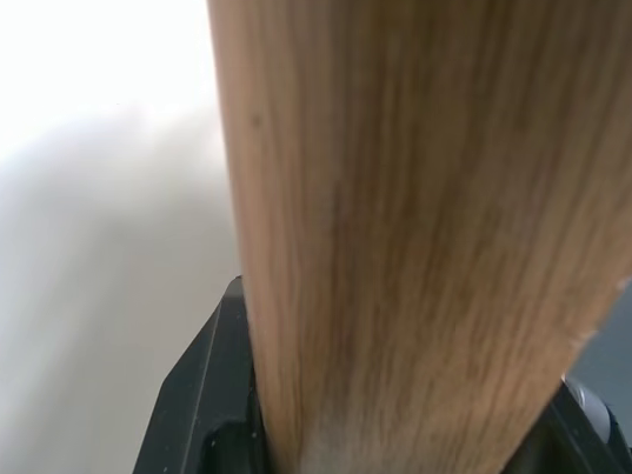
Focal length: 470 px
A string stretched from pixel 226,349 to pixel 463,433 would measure 1.3 in.
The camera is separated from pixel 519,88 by 1.7 in.
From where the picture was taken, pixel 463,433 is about 2.2 in away.
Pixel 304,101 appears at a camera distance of 1.8 in.
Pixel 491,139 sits 1.8 in from the camera.
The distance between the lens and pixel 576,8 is 1.6 in.
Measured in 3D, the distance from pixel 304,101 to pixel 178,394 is 1.6 in.
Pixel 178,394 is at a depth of 2.4 in.
